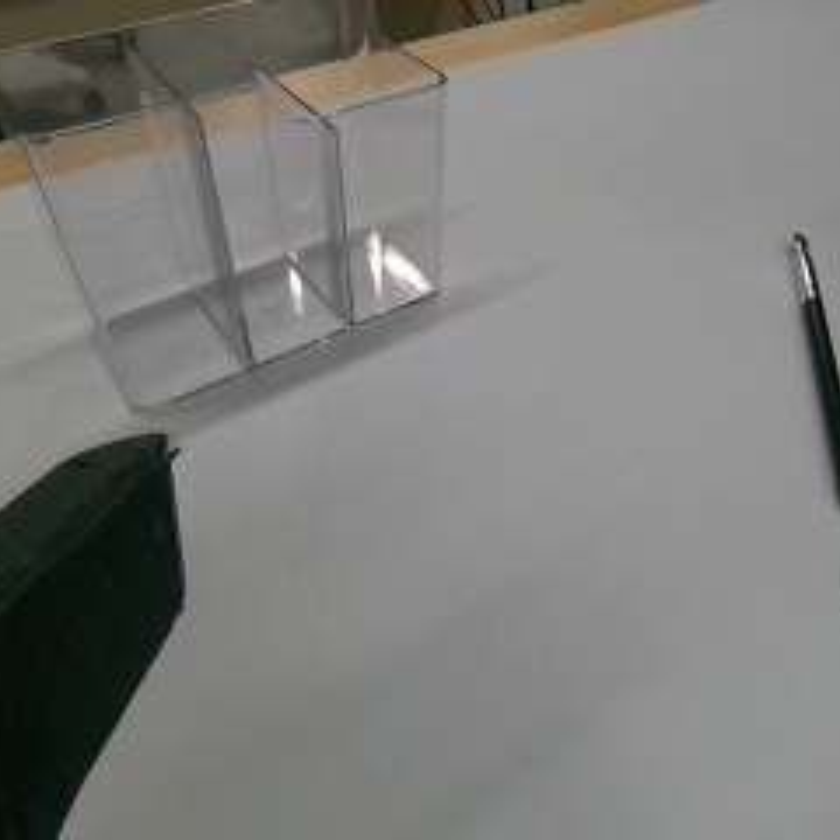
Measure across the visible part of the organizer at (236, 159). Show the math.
True size ~ 12.5 cm
Opposite edges: (61, 238), (442, 79)
Size in pixels = sqrt((442 - 61)**2 + (238 - 79)**2) = 413 px
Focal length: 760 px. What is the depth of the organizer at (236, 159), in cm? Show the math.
Depth = focal length * true size / size in pixels = 760 * 12.5 / 413 = 23.0 cm
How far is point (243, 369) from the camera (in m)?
0.270
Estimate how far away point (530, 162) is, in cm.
38.1
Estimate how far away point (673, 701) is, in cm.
19.2
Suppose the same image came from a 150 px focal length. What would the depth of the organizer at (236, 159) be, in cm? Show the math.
Depth = focal length * true size / size in pixels = 150 * 12.5 / 413 = 4.5 cm
